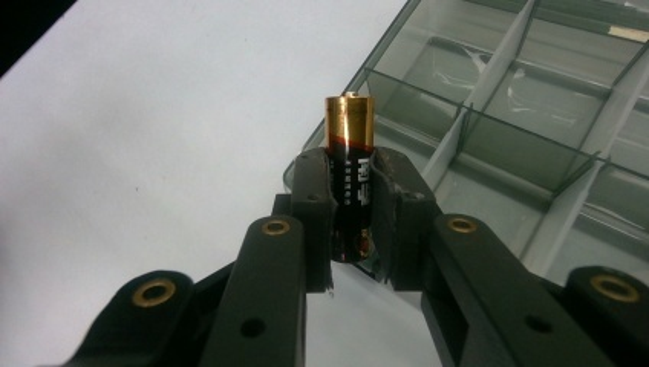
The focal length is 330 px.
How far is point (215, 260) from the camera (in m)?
0.180
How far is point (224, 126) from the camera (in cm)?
21.3
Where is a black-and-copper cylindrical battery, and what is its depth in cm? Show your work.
Position in the image: (349, 107)
Opposite edges: (349, 92), (349, 262)
Apparent size = 262 - 92 = 170 px
Real size: about 4.6 cm
Distance from the camera = focal length * real size / apparent size = 330 * 4.6 / 170 = 8.9 cm
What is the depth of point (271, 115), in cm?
20.6
